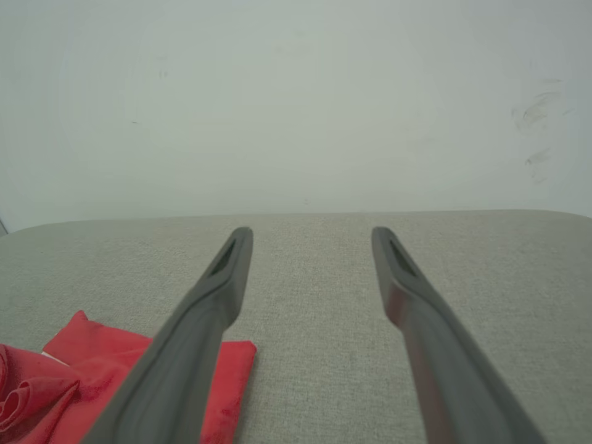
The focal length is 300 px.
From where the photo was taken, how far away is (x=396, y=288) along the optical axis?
0.081m

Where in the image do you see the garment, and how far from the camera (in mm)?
(40, 382), 194 mm

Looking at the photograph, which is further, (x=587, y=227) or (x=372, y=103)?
(x=372, y=103)

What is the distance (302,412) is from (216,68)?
24.70 inches

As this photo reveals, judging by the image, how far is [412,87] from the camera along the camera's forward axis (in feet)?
1.817

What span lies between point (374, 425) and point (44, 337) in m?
0.326

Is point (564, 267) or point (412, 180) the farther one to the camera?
point (412, 180)

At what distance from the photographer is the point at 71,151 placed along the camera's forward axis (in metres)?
0.783

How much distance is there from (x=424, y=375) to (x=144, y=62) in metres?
0.771

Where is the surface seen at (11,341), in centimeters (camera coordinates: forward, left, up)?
(30.6, 29.1, -12.3)

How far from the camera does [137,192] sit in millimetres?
793

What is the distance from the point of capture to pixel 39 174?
0.841m

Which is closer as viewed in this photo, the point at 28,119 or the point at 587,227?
the point at 587,227

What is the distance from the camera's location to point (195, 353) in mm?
66

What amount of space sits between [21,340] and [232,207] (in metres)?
0.488

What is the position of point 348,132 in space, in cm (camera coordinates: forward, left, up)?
(61.5, -10.8, 18.6)

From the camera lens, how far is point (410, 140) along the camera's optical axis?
0.595 metres

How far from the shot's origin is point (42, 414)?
0.192m
